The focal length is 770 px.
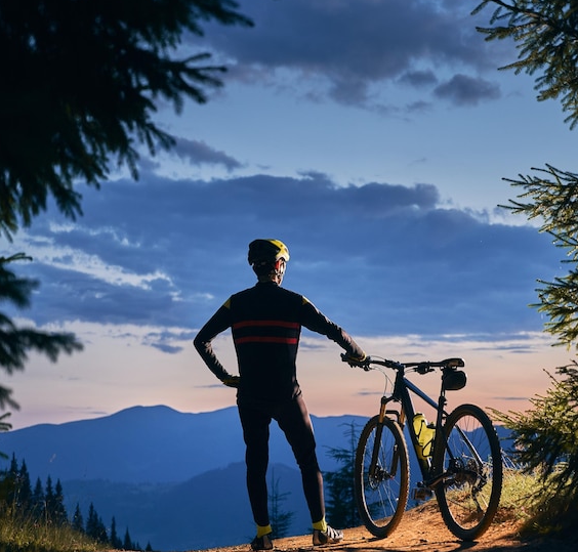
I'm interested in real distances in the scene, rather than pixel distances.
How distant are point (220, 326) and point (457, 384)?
8.40ft

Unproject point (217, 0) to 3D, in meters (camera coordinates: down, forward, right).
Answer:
(-1.44, 4.00, -0.37)

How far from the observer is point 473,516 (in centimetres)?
763

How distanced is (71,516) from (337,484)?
24117mm

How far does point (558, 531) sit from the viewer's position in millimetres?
7348

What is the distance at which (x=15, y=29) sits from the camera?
408cm

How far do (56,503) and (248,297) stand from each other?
135 inches

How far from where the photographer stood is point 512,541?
24.3ft

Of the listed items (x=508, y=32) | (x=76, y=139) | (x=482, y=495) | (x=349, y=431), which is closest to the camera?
(x=76, y=139)

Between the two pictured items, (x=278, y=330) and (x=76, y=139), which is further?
(x=278, y=330)

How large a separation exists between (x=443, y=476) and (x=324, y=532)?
4.79ft

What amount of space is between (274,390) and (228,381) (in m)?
0.62

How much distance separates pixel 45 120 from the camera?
3.66 m

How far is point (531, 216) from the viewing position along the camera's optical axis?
369 inches

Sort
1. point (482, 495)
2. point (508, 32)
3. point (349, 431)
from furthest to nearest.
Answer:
point (349, 431)
point (508, 32)
point (482, 495)

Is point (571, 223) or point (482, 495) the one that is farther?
point (571, 223)

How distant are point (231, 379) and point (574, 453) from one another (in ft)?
11.7

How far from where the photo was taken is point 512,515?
332 inches

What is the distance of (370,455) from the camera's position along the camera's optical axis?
8941 mm

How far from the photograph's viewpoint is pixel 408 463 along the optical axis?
315 inches

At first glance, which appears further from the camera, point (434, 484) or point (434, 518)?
point (434, 518)

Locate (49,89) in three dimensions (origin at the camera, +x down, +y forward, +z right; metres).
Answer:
(-0.97, 3.99, -1.24)

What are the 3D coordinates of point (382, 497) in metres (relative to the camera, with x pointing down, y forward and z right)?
(2.46, 8.56, 1.04)
